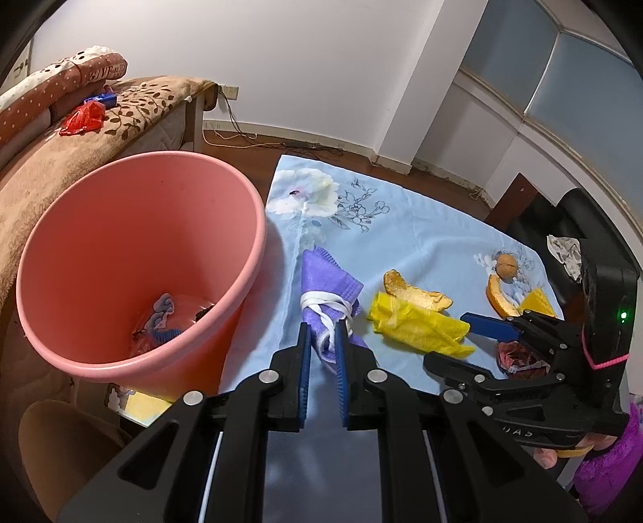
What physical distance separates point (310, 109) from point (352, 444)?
5.453 ft

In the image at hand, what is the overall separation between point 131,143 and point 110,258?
0.267 metres

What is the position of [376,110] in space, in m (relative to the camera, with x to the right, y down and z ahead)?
(0.363, -1.027, 1.388)

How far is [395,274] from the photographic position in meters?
0.200

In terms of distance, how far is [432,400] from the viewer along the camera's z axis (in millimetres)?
69

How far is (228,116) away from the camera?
4.269 ft

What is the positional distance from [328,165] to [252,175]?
976mm

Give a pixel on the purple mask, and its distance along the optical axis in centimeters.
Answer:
(327, 290), 15.3 centimeters

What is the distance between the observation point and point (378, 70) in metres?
1.160

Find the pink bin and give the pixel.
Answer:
[249, 241]

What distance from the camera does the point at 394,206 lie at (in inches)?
11.59

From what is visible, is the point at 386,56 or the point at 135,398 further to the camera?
the point at 386,56

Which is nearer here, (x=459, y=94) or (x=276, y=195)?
(x=276, y=195)

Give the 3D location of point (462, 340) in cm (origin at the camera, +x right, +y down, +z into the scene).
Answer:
(13.5, 7.2, 20.3)

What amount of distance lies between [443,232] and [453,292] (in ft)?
0.319

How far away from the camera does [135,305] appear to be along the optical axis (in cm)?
27.4

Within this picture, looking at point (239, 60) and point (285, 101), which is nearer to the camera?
point (239, 60)

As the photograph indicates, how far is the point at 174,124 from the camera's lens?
502 millimetres

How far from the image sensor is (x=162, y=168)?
0.205 meters
